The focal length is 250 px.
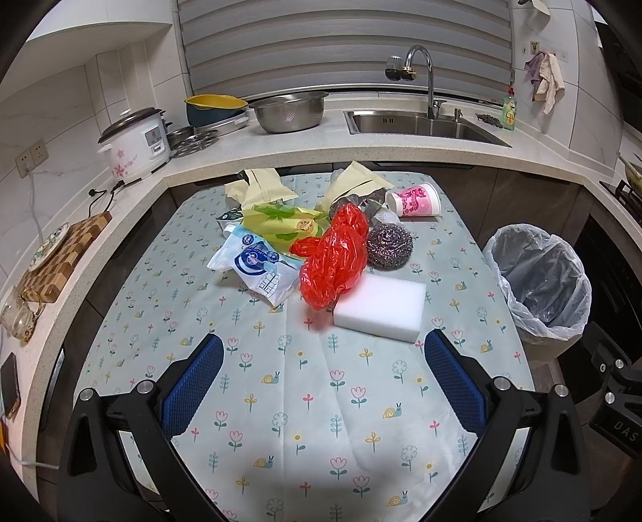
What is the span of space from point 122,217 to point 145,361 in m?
0.394

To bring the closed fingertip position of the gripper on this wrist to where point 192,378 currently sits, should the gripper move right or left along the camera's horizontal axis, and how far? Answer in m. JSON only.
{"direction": "left", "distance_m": 0.050}

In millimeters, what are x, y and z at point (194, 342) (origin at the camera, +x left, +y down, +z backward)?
(173, 110, -288)

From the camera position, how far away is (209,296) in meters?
0.345

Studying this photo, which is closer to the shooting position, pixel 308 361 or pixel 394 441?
pixel 394 441

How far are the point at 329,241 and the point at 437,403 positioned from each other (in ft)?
0.683

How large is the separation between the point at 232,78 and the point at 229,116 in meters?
0.295

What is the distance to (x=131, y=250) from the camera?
0.480 meters

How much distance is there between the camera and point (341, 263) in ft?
0.839

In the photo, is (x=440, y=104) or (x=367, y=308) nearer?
(x=367, y=308)

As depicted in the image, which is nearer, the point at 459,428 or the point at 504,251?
the point at 459,428

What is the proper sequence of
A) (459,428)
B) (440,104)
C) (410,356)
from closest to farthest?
(459,428) → (410,356) → (440,104)

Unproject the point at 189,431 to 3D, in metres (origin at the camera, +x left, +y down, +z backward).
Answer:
(0.149, 0.192, -0.199)

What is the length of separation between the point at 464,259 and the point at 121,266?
71.0 centimetres

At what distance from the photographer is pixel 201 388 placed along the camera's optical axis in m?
0.084

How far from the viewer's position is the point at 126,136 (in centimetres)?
51.2

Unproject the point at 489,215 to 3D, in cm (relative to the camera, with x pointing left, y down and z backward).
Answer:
(-56.4, -15.2, -68.5)

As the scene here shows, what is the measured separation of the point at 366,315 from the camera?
26.5 cm

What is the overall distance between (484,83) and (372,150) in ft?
3.228

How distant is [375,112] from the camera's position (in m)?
0.916

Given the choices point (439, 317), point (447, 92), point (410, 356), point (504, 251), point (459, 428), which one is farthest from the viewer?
point (447, 92)

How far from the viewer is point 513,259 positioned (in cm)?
42.3

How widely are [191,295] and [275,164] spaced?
39.9 cm

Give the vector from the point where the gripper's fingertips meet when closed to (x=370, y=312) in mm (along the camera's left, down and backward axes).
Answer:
(-53, 22, -135)

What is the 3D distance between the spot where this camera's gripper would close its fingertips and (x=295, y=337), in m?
0.168

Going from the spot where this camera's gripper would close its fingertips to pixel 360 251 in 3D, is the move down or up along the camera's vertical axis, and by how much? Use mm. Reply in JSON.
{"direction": "up", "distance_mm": 45}

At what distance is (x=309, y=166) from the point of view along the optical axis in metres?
0.608
